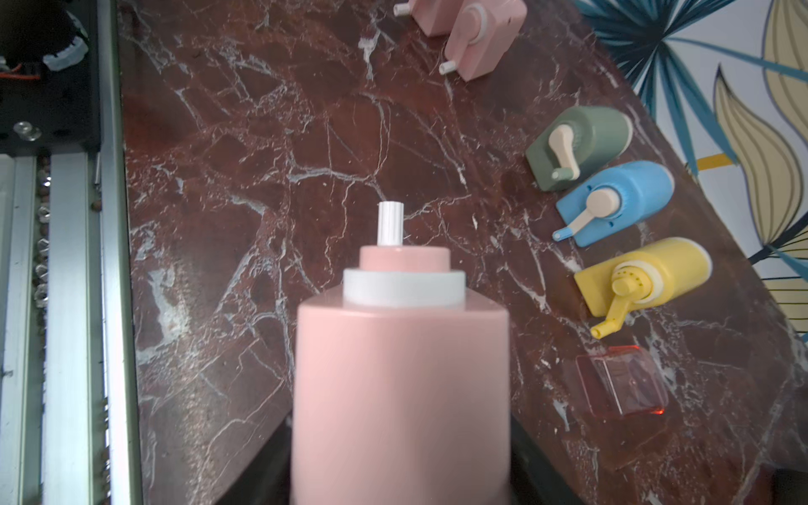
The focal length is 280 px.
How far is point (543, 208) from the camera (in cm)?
33.6
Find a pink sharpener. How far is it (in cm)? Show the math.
Location: (400, 372)
Edge pixels: (295, 353), (508, 353)
Size in pixels = 508 - 295 = 213 px
Real size: about 5.3 cm
Distance = focal length * real size / size in pixels = 280 * 5.3 / 213 = 7.0 cm
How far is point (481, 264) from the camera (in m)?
0.29
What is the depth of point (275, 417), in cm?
8.4
